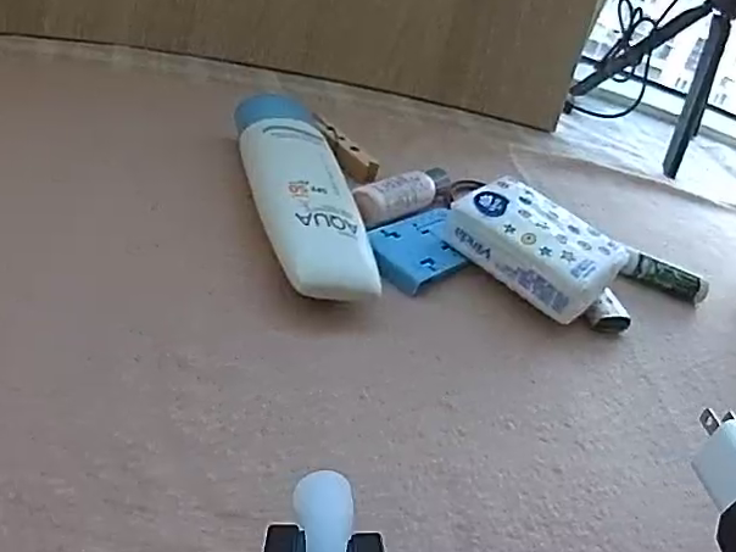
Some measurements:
If air were blown at the white patterned tissue pack from the photo's middle outward, which way would the white patterned tissue pack be pushed, right or left?
right
Which piece, right or left, would the white patterned tissue pack land in if the picture were sliced top to bottom at a point between the white patterned tissue pack and the bottle near (295,178)?
right
